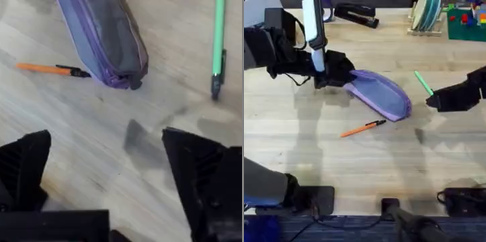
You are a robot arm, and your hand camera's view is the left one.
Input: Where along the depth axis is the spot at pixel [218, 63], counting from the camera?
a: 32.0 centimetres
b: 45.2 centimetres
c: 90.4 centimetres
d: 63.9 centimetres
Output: a
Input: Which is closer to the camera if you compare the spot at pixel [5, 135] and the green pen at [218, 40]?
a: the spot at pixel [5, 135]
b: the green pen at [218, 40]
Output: b
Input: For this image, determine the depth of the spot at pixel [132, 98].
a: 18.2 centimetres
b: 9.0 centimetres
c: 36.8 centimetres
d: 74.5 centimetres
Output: c
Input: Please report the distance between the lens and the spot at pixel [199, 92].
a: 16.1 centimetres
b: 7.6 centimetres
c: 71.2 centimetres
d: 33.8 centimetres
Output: d
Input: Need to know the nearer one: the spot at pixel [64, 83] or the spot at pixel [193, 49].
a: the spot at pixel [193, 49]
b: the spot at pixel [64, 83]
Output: a
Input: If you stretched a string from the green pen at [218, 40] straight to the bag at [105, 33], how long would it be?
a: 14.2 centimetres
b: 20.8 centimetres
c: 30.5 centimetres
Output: a
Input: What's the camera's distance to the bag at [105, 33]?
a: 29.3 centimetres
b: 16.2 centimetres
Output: a
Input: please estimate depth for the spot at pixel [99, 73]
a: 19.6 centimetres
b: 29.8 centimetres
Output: b
